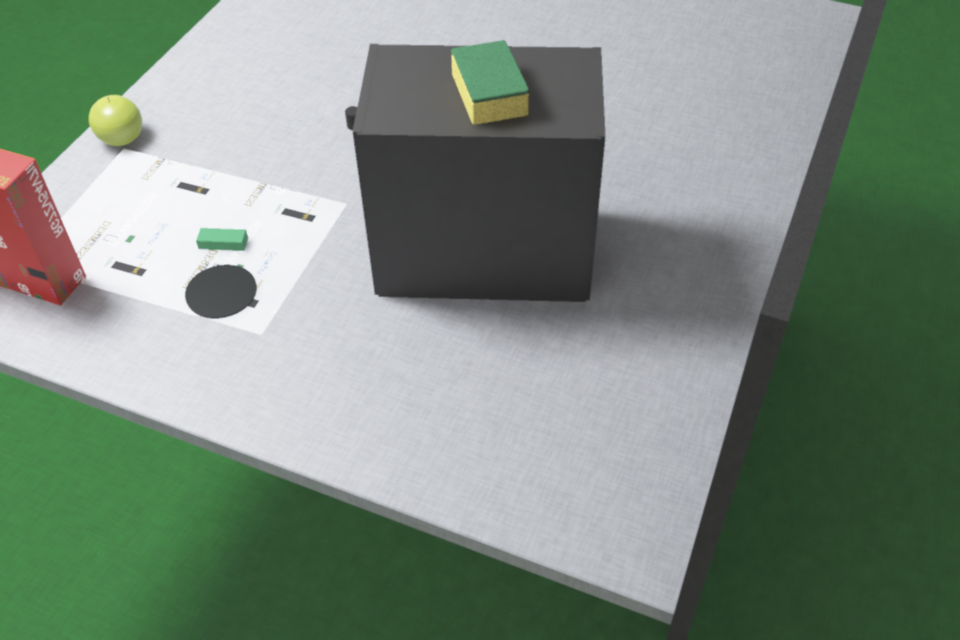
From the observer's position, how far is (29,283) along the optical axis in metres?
1.403

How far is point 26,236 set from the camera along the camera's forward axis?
1317 millimetres

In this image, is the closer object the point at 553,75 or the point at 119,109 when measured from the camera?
the point at 553,75

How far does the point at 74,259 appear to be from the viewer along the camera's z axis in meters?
1.416

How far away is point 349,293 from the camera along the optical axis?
142.5cm

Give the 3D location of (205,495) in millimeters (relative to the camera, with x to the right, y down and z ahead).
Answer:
(-565, 361, 2148)

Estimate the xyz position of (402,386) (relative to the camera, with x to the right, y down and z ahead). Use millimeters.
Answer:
(-98, 84, 1320)

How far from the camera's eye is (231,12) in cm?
187.3

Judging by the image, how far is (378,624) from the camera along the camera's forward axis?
77.17 inches

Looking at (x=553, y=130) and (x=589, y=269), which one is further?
(x=589, y=269)

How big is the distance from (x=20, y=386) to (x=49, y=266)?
109.6 cm

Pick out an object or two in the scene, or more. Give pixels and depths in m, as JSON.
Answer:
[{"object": "block", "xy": [222, 239], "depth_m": 1.470}, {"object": "sponge", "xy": [490, 82], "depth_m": 1.205}]

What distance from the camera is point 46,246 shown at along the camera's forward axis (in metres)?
1.355

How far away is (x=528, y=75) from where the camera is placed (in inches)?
50.18

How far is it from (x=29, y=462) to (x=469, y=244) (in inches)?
52.85

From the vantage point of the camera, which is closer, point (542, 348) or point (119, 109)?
point (542, 348)

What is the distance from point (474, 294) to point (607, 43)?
0.629 metres

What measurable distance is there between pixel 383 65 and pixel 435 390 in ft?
1.343
